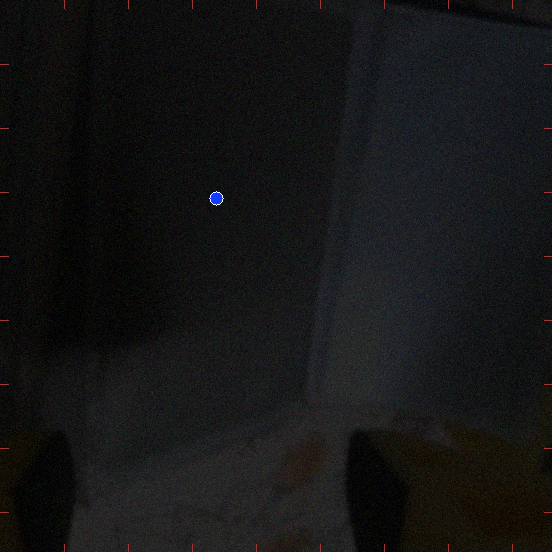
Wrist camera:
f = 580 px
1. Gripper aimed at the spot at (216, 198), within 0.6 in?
Nope
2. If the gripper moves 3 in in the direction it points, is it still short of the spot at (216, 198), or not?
Nope
